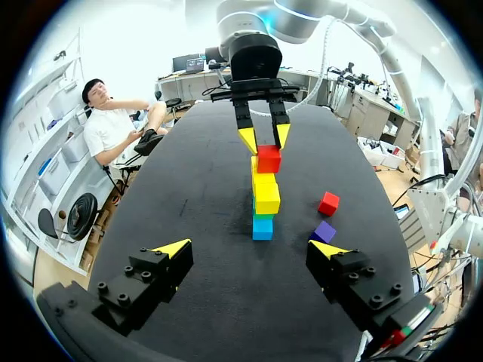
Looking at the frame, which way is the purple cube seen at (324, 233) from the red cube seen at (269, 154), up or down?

down

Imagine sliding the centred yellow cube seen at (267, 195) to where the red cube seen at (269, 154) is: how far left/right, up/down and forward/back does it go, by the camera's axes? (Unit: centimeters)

0.3 cm to the right, then 5.5 cm up, then 0.8 cm forward

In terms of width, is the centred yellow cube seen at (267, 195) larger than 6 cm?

no

